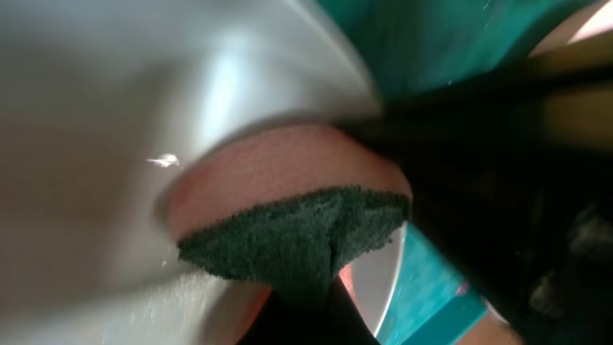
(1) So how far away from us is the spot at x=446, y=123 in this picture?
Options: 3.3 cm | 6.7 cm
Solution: 6.7 cm
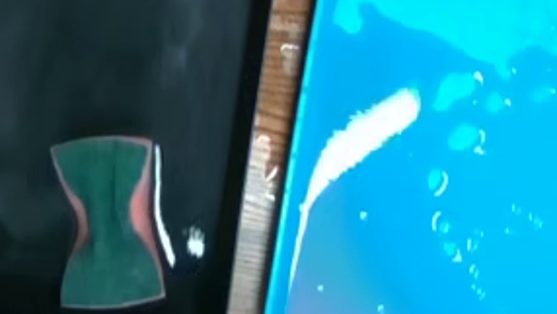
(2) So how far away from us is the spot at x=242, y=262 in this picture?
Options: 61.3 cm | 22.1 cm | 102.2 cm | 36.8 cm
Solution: 36.8 cm
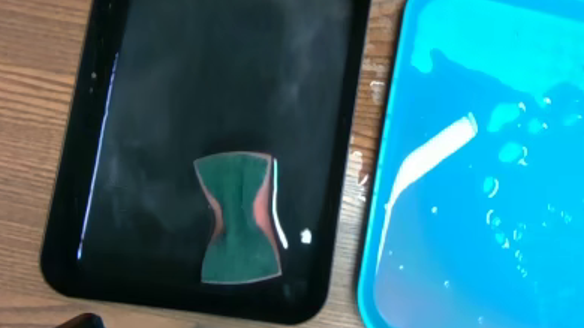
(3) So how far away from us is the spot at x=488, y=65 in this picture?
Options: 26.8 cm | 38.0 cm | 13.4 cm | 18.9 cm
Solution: 38.0 cm
